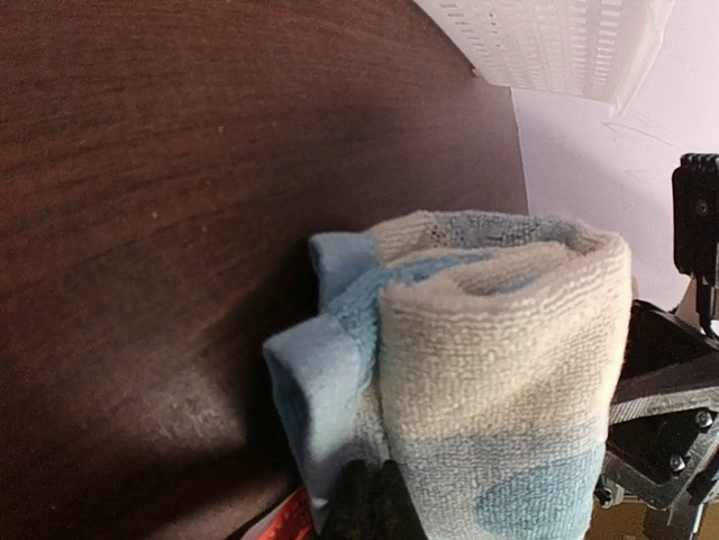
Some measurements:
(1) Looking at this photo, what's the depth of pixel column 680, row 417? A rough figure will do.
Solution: ~4 inches
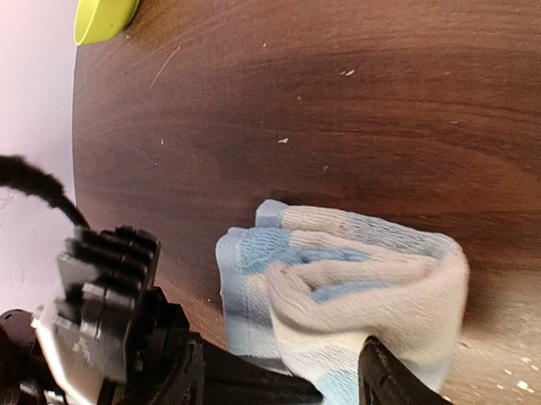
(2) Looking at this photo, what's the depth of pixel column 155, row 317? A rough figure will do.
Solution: ~5 inches
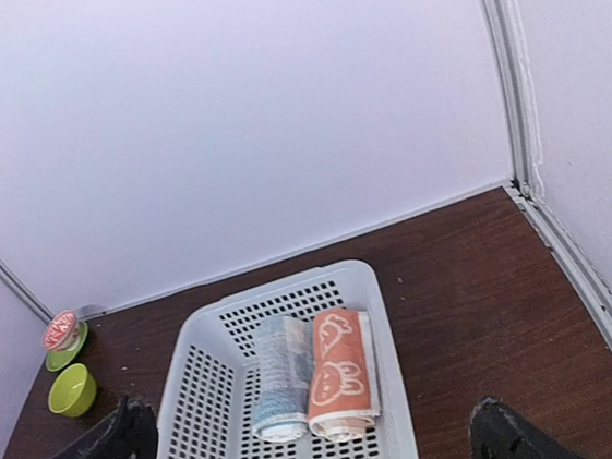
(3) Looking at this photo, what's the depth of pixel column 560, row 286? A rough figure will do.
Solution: ~15 inches
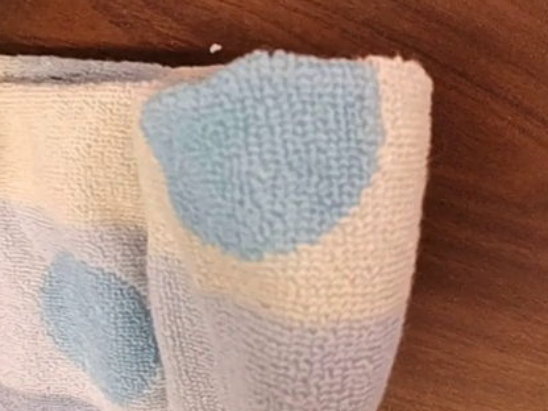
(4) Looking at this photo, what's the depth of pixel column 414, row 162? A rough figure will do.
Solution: ~3 inches
